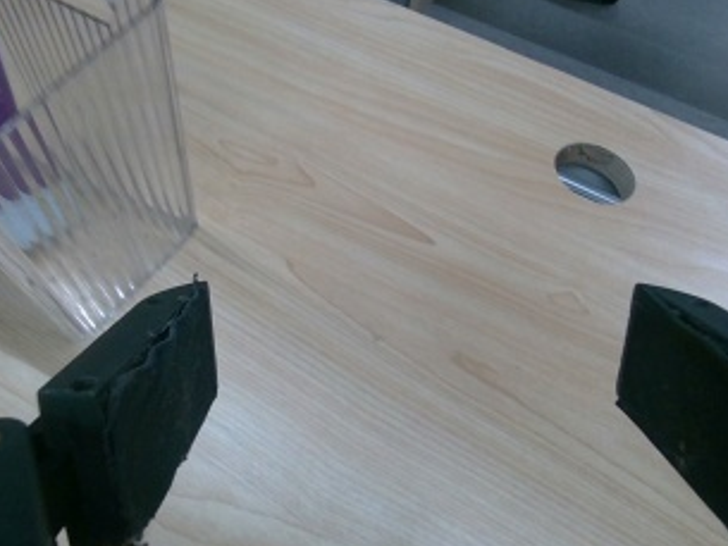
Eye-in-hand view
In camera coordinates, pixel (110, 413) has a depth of 6.2 cm.
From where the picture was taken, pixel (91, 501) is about 6.4 cm away.
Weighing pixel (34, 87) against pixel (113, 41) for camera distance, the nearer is pixel (113, 41).
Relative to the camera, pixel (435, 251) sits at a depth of 26.8 cm.
